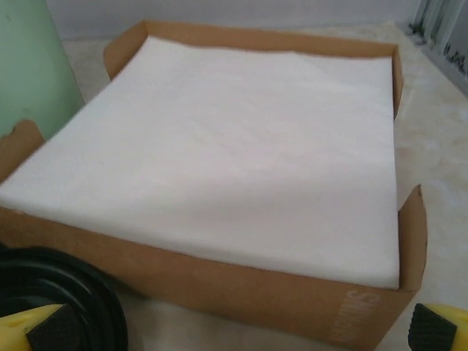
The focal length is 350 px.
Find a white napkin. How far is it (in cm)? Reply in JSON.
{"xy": [222, 155], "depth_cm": 19.4}
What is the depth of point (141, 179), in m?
0.181
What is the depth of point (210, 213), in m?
0.164
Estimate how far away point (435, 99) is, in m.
0.307
